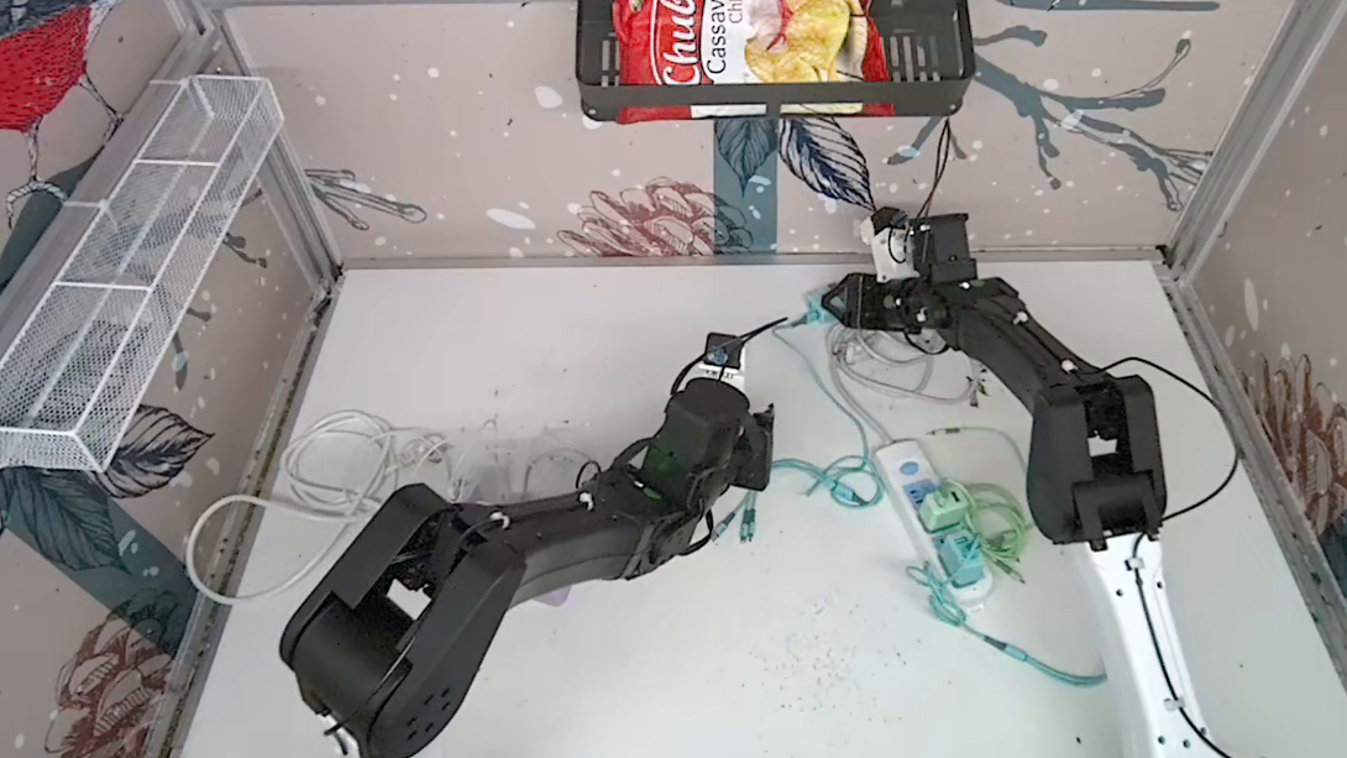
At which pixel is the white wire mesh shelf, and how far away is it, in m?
(124, 270), 0.807 m
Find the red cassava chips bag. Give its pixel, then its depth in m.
(687, 10), 0.907 m
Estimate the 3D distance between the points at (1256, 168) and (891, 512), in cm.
65.6
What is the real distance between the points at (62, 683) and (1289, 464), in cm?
128.8
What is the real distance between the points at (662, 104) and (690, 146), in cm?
24.1
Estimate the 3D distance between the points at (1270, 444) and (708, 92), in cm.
80.7
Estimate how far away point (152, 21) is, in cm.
94.6
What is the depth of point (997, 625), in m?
0.902
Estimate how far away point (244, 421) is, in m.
1.126
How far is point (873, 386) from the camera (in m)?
1.111
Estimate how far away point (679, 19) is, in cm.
91.4
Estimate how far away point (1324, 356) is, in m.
0.983
